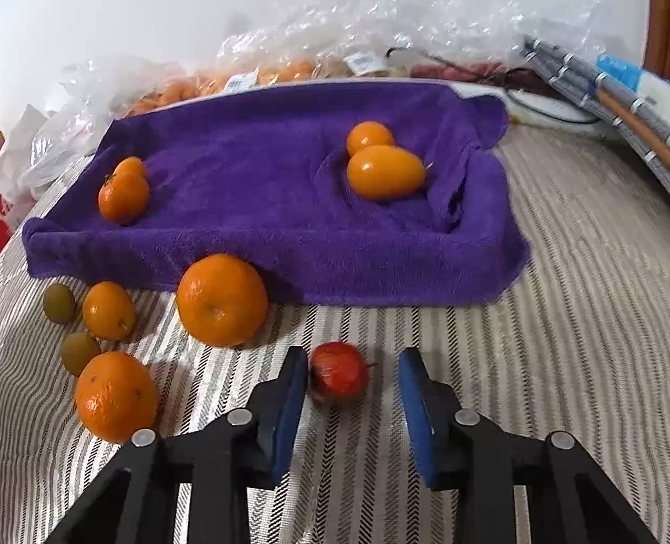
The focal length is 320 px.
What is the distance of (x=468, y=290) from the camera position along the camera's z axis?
0.418 ft

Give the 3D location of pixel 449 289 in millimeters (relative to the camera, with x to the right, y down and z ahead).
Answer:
(47, 7, 129)

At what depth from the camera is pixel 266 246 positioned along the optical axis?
132mm

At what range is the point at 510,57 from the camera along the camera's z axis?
246 millimetres

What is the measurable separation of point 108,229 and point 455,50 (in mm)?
374

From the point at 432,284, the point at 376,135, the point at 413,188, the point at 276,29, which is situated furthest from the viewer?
the point at 276,29

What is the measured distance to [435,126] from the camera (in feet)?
0.703

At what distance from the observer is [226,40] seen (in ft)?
1.198

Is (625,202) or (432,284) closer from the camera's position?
(432,284)

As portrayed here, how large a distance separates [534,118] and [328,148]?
0.673ft

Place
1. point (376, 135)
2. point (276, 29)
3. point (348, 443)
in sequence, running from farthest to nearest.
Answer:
point (276, 29), point (376, 135), point (348, 443)

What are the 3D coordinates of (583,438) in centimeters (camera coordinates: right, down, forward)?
(9.9, 6.8, 8.9)

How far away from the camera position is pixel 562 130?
24.5 cm

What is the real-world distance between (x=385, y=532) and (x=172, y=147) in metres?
0.358

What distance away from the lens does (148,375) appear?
118 mm

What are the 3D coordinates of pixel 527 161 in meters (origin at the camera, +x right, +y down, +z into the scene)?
(0.154, -0.090, 0.216)

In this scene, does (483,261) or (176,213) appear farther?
(176,213)

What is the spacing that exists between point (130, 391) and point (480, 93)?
33.6 cm

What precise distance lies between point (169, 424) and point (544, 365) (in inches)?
6.51

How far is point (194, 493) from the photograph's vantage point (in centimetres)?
5.1

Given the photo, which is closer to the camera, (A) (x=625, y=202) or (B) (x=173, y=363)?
(B) (x=173, y=363)

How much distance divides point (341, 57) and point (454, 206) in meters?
0.268

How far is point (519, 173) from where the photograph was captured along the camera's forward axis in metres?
0.205
